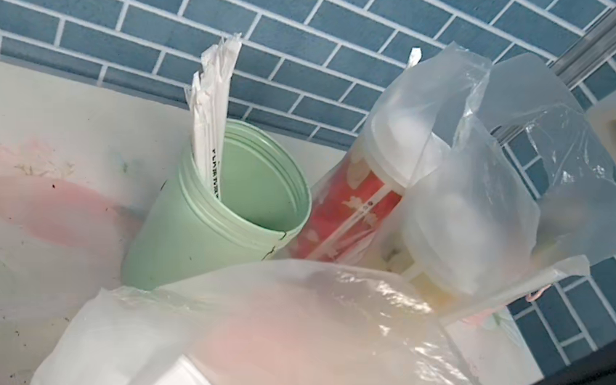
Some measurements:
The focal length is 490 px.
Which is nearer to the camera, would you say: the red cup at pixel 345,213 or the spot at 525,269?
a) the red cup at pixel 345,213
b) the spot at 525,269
b) the spot at 525,269
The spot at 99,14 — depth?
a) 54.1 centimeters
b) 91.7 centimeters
a) 54.1 centimeters
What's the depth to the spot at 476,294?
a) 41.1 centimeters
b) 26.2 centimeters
a) 41.1 centimeters
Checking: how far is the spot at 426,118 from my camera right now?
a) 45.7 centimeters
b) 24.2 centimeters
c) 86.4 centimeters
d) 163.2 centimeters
a) 45.7 centimeters
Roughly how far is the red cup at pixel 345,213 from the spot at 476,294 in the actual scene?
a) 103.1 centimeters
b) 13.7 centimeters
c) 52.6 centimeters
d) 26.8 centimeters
b) 13.7 centimeters
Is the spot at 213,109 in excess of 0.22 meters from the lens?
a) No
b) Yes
b) Yes
